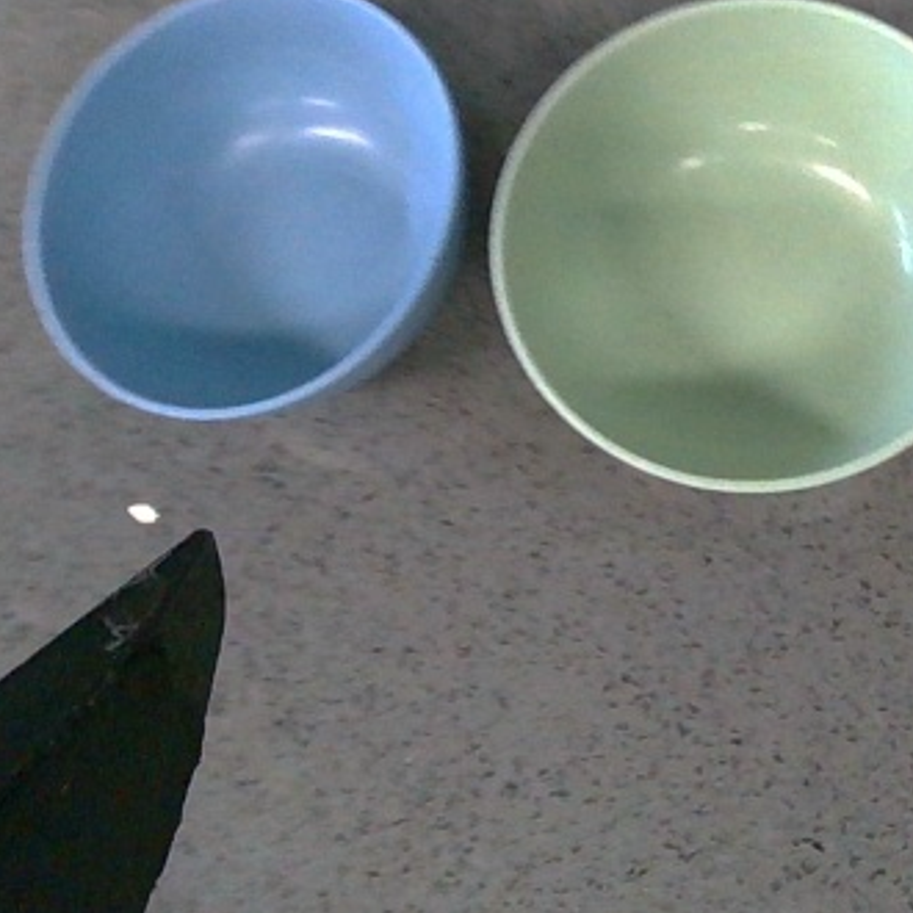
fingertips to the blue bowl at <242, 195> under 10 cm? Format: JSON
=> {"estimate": false}
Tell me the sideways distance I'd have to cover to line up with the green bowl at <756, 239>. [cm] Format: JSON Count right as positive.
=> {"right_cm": 5.0}
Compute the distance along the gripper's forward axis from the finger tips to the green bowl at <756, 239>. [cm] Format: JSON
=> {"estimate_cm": 22.0}
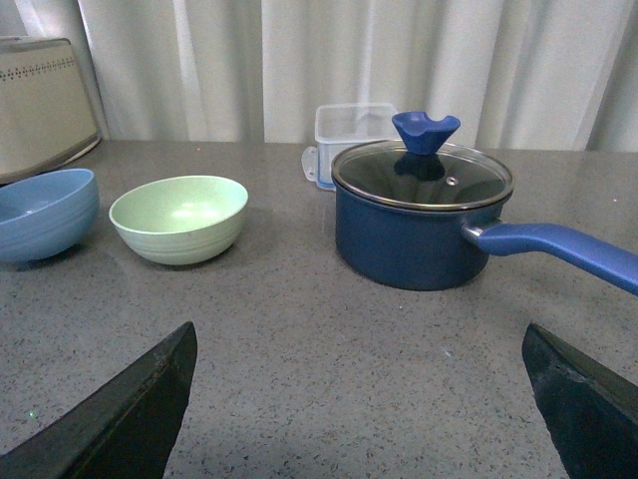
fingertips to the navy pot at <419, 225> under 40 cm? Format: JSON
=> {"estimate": true}
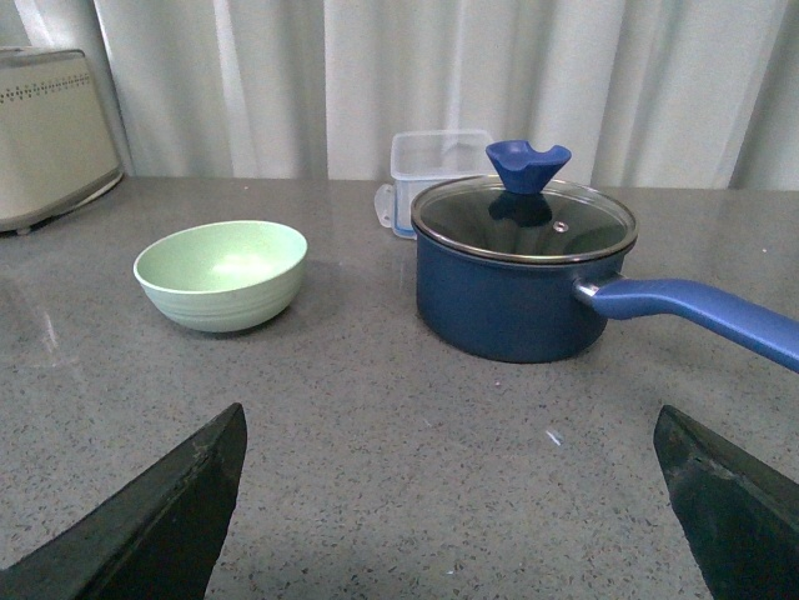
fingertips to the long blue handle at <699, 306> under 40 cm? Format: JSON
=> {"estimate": true}
